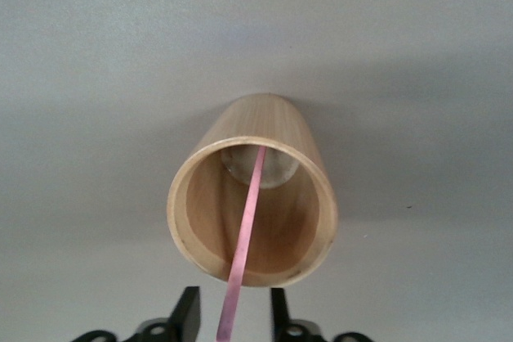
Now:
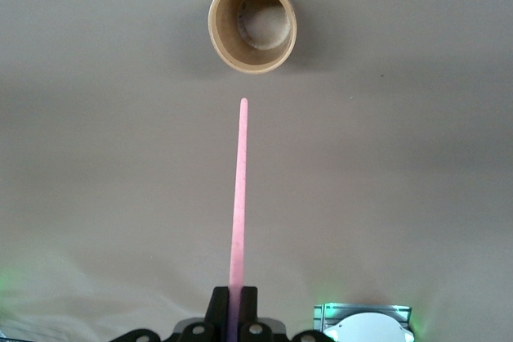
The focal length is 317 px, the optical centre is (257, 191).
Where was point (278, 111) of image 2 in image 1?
hidden
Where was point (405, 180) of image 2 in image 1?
[445, 332]
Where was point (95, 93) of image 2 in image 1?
out of view
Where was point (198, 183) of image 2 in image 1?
out of view
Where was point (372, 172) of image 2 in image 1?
[398, 324]
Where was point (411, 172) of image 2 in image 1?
[453, 322]
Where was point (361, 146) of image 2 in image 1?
[382, 295]
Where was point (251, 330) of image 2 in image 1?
on the gripper
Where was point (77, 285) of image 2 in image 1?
out of view
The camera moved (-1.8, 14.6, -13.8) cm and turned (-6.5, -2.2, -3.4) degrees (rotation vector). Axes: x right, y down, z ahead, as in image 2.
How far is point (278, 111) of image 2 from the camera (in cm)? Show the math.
Same point in image 1: hidden, so can't triangulate
Estimated depth ≈ 45.6 cm
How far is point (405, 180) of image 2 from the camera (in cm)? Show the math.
Same point in image 1: (445, 332)
Lens distortion: small
With the camera's turn undone = (445, 332) rotated by (6.5, 2.2, 3.4) degrees = (445, 304)
Parallax in y = 304 − 180 = 124 px
Pixels from centre = 304 − 191 = 113 px
Depth = (focal length × move down − pixels from centre × move ahead) / parallax = (317 × 14.6 − 113 × (-13.8)) / 124 = (4628.2 − (-1559.4)) / 124 = 6187.6 / 124 = 49.9 cm
